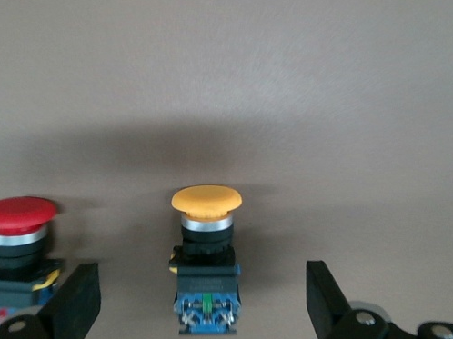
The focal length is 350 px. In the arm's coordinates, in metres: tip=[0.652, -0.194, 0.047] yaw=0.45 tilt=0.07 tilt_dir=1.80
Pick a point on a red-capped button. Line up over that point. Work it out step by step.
Red-capped button: pixel (15, 238)
Spot straight below the gripper: (204, 247)
Error right in the picture ≈ -0.103 m
Error up in the picture ≈ 0.006 m
Picture right, in the arm's axes = (cos(yaw), sin(yaw)) = (cos(0.45), sin(0.45)) = (0.900, 0.435)
Picture up, in the arm's axes = (-sin(yaw), cos(yaw)) = (-0.435, 0.900)
Move = error right × picture right + error up × picture up = -0.103 × (0.900, 0.435) + 0.006 × (-0.435, 0.900) = (-0.095, -0.039) m
Target = tip + move = (0.652, -0.194) + (-0.095, -0.039) = (0.557, -0.233) m
Distance to move = √((-0.095)² + (-0.039)²) = 0.103 m
Lined up to begin with (within 0.02 m)? 0.103 ≥ 0.02, so no
